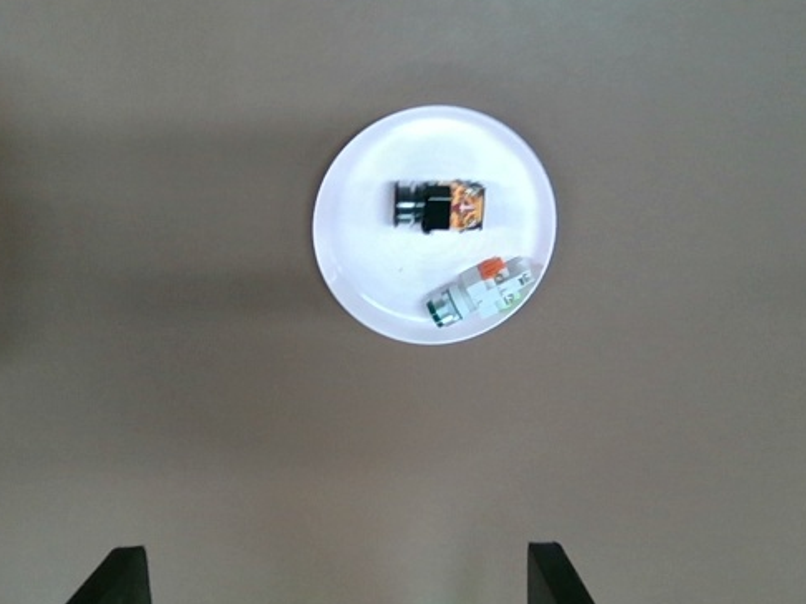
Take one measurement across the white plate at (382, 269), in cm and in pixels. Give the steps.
Physical size ~ 18.4 cm
Edge pixels: (314, 225), (554, 225)
Size in the image = 554 - 314 = 240 px
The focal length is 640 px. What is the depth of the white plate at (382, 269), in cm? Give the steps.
Distance from the camera = focal length * physical size / size in the image = 640 * 18.4 / 240 = 49.1 cm
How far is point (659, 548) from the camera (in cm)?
61.5
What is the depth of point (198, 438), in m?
0.58
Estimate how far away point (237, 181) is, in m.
0.49
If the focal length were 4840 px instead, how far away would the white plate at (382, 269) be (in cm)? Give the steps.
Distance from the camera = focal length * physical size / size in the image = 4840 * 18.4 / 240 = 371.1 cm
